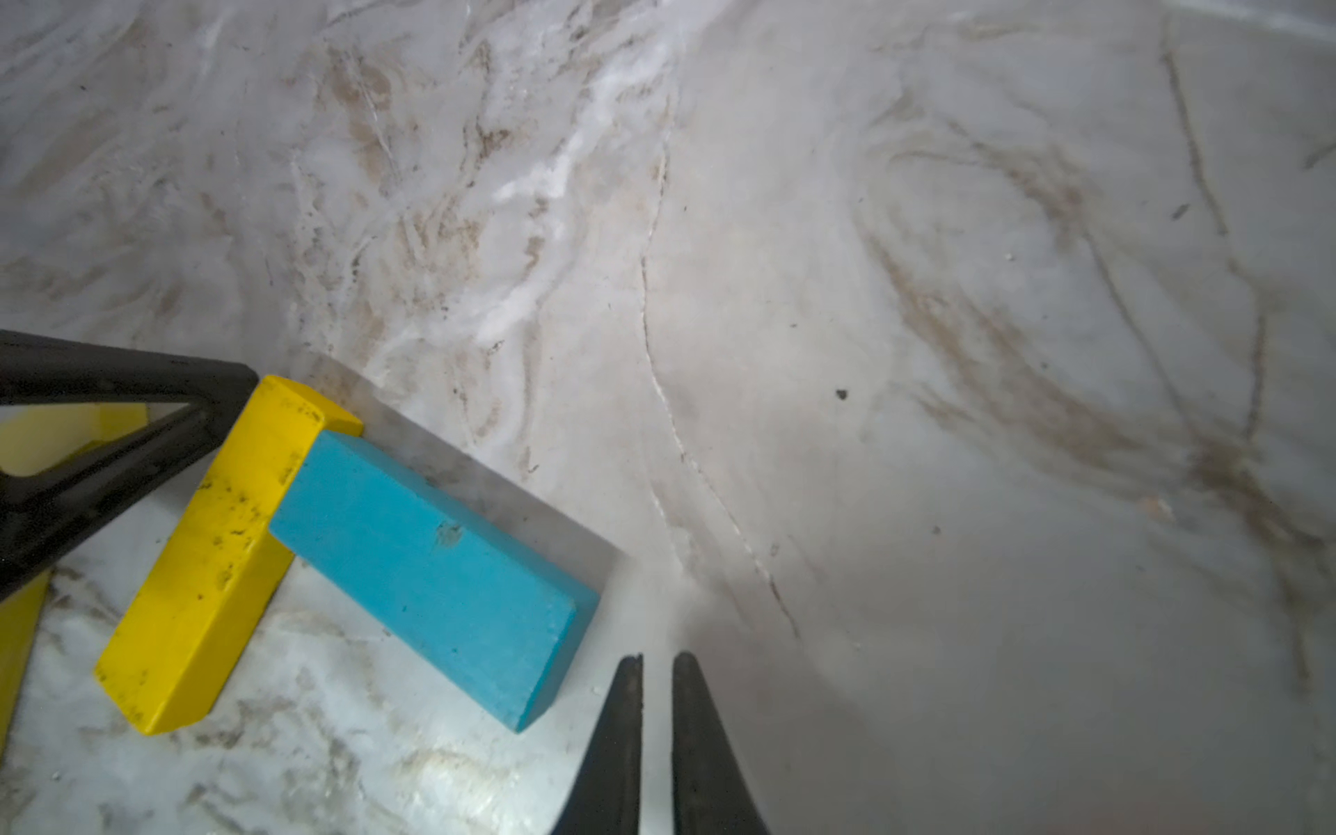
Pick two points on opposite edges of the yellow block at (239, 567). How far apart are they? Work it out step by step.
True size ≈ 3.2 cm
Endpoints: (174, 531), (276, 588)
Size in the image = √((276 − 174)² + (588 − 531)²) = 117 px
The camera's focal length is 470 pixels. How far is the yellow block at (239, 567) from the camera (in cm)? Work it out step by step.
Depth = focal length × true size / size in the image = 470 × 3.2 / 117 = 12.9 cm
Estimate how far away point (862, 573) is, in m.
0.105
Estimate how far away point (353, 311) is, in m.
0.157
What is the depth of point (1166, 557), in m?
0.094
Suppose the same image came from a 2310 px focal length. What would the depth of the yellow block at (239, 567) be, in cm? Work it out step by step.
Depth = focal length × true size / size in the image = 2310 × 3.2 / 117 = 63.2 cm
